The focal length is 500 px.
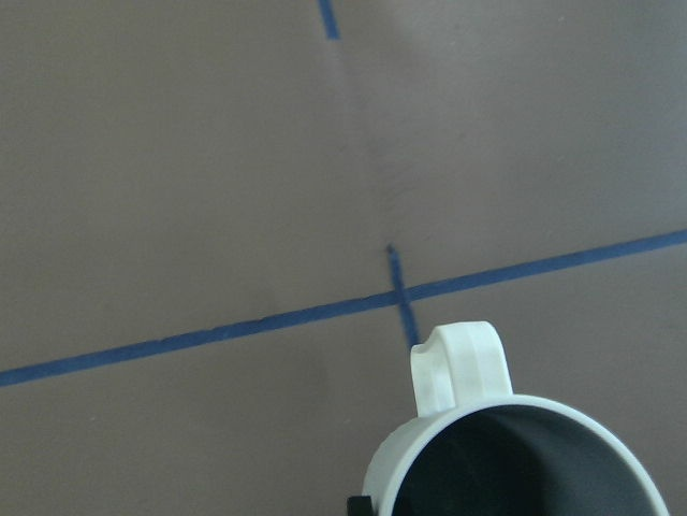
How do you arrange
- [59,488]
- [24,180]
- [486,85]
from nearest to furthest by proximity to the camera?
1. [59,488]
2. [24,180]
3. [486,85]

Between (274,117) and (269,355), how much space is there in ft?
0.591

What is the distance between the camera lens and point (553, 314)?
377 millimetres

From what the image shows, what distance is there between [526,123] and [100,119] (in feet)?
1.088

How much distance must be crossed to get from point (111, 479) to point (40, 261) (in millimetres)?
158

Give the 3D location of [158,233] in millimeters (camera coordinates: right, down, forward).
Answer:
(-135, -20, 362)

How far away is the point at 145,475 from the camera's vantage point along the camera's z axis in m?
0.332

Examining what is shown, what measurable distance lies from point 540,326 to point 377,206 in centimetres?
15.2

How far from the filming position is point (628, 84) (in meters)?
0.418

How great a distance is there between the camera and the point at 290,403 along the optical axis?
0.349 metres

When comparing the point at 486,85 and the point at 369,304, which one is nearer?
the point at 369,304

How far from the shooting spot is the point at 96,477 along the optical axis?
33.0cm

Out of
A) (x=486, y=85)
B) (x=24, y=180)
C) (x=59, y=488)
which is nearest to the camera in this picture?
(x=59, y=488)

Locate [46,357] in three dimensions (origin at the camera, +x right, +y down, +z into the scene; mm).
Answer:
(-203, 66, 341)

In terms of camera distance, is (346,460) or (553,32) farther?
(553,32)

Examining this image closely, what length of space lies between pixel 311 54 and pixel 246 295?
0.651 feet

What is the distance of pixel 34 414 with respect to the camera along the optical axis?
1.094ft

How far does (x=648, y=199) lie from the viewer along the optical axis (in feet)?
1.315

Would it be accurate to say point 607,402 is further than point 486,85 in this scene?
No

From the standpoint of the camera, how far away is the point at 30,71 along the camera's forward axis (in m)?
0.376

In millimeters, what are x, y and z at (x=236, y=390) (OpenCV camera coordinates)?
(-75, 90, 347)

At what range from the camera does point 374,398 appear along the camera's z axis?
0.354 m

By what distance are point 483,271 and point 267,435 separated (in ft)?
0.646
